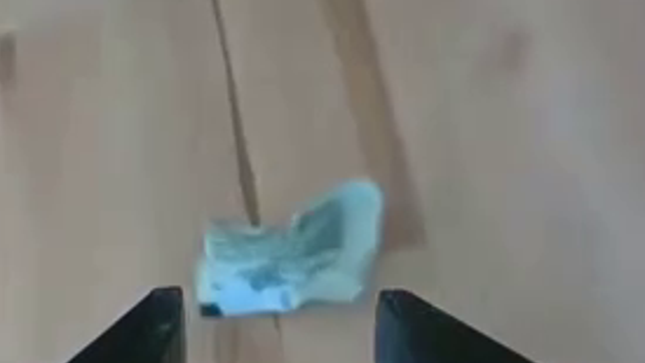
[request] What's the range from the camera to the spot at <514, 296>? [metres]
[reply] 0.192 m.
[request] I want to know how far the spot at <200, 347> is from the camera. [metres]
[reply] 0.212 m.
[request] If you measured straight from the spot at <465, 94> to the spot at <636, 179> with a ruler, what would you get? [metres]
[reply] 0.046 m.
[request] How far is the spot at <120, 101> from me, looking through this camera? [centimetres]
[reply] 23.9 cm.
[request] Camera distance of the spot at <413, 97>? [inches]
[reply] 8.3 in.
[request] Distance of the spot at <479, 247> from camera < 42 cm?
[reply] Yes.
